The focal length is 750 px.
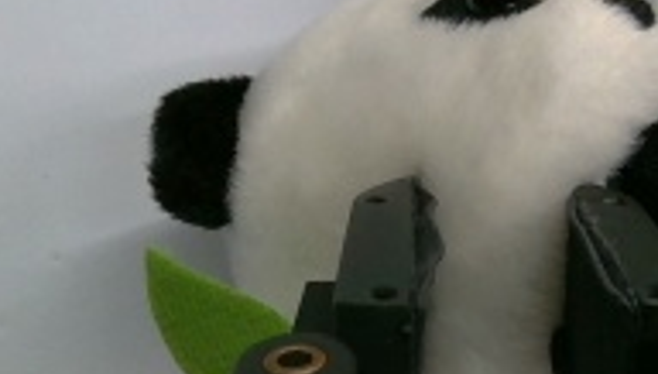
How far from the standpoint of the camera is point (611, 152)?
0.302 feet

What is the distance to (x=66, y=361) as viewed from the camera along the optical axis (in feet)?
0.496

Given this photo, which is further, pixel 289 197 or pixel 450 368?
pixel 289 197

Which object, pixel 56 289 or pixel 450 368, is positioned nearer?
pixel 450 368

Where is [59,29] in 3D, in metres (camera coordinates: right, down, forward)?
(-0.068, -0.040, 0.203)

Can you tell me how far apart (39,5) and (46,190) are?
0.059 metres

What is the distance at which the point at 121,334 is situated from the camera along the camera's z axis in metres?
0.158

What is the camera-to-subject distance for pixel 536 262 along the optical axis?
9.3cm

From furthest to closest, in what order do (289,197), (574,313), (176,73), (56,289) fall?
(176,73), (56,289), (289,197), (574,313)

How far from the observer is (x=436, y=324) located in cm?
9.8

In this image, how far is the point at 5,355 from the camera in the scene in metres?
0.149

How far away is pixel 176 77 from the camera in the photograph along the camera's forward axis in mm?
205

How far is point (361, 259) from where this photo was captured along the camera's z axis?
8.2 cm

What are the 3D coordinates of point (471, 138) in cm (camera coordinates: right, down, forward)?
(1.9, -0.6, 9.8)

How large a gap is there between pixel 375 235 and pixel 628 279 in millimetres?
30

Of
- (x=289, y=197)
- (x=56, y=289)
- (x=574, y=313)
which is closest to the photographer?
(x=574, y=313)

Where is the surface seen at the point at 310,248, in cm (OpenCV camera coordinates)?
(-0.3, 1.0, 12.3)

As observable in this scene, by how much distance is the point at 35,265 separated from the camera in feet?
0.530

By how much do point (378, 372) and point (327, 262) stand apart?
46 mm

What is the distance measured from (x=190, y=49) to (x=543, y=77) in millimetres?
139

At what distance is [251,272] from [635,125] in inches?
2.81

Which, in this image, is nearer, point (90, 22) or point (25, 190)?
point (25, 190)
